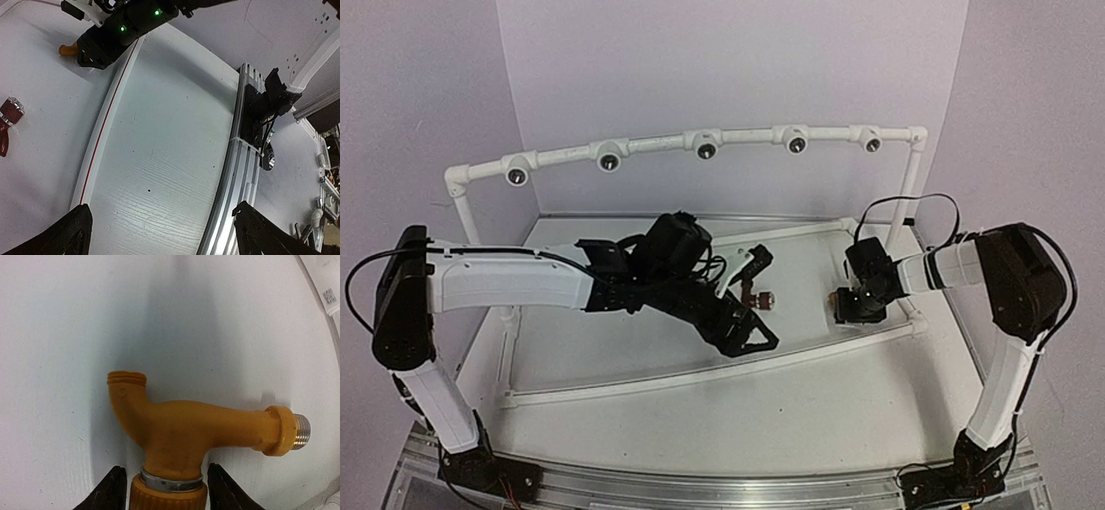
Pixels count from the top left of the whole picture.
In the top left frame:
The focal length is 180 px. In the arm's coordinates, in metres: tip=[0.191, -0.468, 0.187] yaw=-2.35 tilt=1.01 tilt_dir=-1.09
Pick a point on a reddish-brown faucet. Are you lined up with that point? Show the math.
Reddish-brown faucet: at (8, 123)
Where the gripper would land if it went straight down: (113, 212)
Offset right in the image ≈ -0.184 m
Offset up in the image ≈ 0.098 m
Image right, in the arm's axes = (cos(yaw), sin(yaw)) = (cos(-2.35), sin(-2.35)) = (-0.703, -0.711)
Image up, in the arm's axes = (-sin(yaw), cos(yaw)) = (0.711, -0.703)
Move = offset right × image right + offset up × image up = -0.184 × (-0.703, -0.711) + 0.098 × (0.711, -0.703) = (0.199, 0.062) m
Target = tip + move = (0.191, -0.468) + (0.199, 0.062) = (0.390, -0.406) m
Length of the move = √(0.199² + 0.062²) = 0.208 m
Lined up (within 0.02 m)? 0.208 ≥ 0.02, so no
